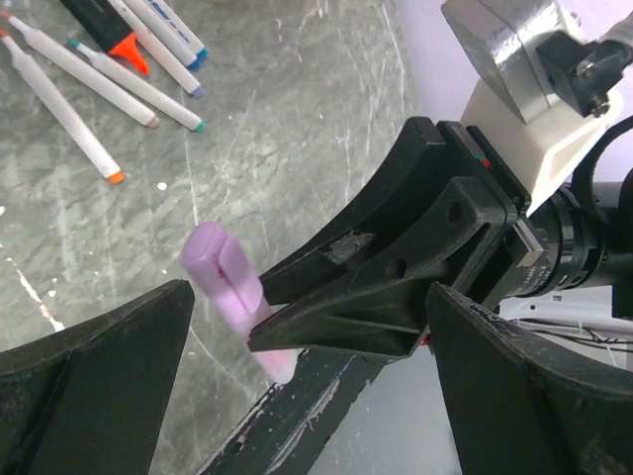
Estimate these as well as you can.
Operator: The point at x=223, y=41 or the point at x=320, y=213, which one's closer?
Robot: the point at x=223, y=41
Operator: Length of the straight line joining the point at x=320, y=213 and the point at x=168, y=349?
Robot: approx. 37.3 centimetres
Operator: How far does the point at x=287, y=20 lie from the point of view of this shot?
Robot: approx. 45.7 centimetres
